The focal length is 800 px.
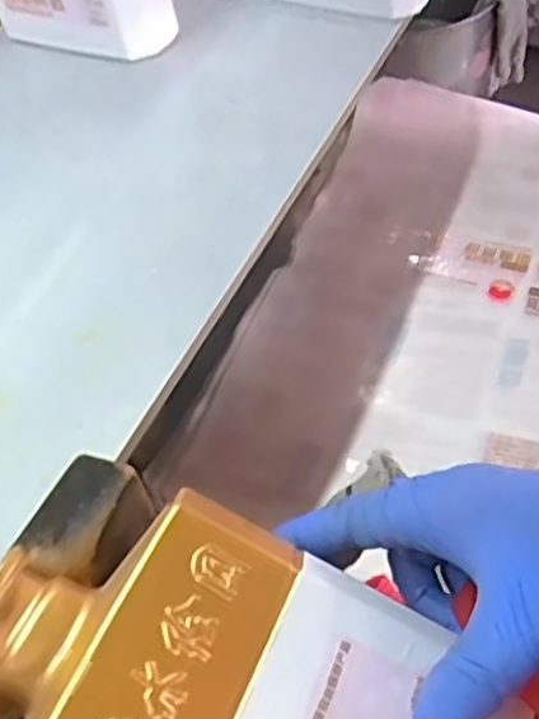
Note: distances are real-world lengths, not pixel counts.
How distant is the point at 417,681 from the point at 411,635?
14 millimetres

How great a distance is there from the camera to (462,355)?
1.504 feet

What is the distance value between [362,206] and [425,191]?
0.054m

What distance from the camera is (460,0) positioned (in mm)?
657

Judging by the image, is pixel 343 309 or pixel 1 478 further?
pixel 1 478

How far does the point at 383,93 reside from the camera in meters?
0.597

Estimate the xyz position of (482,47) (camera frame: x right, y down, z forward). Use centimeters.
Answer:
(16.0, -23.5, 58.6)

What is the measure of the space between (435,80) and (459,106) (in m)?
0.030

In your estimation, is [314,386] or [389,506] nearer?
[389,506]

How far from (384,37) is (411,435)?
0.265 meters

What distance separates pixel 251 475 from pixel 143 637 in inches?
8.35

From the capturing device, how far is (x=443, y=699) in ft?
0.726

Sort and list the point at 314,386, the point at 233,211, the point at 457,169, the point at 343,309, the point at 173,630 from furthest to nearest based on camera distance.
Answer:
1. the point at 233,211
2. the point at 457,169
3. the point at 343,309
4. the point at 314,386
5. the point at 173,630

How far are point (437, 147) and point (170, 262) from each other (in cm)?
23.3

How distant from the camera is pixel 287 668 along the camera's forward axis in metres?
0.231

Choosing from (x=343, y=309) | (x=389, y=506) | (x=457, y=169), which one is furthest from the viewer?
(x=457, y=169)

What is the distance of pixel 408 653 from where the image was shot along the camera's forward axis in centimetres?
24.3

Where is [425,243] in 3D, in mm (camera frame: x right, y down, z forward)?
(109, -82, 552)

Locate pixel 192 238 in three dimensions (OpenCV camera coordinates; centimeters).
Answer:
(-6.0, -9.8, 66.1)

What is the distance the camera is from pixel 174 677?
0.221 m

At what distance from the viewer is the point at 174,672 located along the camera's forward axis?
222 millimetres

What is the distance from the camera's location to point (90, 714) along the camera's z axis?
0.212m

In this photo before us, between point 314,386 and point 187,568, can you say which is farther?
point 314,386
